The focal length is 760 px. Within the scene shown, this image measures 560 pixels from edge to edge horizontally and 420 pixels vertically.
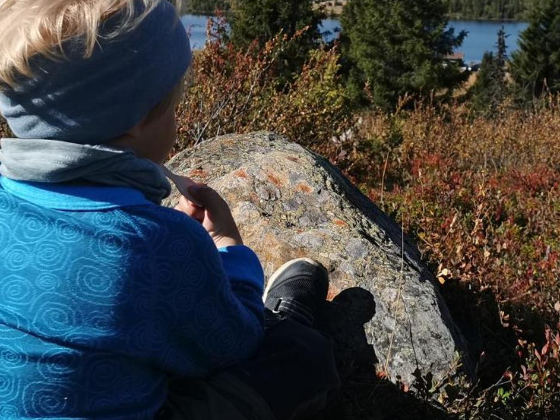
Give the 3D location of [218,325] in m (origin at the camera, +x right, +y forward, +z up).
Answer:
(-0.15, 2.07, -0.30)

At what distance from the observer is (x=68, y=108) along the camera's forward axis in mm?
1868

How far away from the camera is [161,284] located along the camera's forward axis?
1.91m

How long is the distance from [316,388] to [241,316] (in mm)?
440

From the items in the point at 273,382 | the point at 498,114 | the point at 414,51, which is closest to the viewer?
the point at 273,382

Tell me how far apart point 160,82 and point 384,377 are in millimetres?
1727

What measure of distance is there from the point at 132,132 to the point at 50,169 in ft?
0.74

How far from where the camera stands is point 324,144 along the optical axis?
7772mm

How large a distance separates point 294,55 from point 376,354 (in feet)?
42.7

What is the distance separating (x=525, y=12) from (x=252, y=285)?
4610cm

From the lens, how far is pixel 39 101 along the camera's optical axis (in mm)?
1876

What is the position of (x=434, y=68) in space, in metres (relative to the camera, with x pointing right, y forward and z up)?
(7.92, 37.94, 7.26)

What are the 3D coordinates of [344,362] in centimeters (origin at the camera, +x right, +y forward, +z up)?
(27, 317, -62)

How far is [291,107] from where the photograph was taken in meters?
7.45

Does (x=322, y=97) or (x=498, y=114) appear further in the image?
(x=498, y=114)

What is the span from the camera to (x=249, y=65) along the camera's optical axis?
7287 mm

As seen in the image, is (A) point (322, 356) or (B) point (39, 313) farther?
(A) point (322, 356)

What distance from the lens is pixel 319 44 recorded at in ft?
77.4

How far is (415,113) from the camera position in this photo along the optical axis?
10.4 metres

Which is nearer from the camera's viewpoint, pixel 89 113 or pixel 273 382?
pixel 89 113

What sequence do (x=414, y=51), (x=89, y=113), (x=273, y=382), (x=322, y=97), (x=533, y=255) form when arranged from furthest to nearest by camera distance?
(x=414, y=51) > (x=322, y=97) > (x=533, y=255) > (x=273, y=382) > (x=89, y=113)

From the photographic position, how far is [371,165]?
26.3 ft

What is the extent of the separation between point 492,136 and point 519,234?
4237 mm
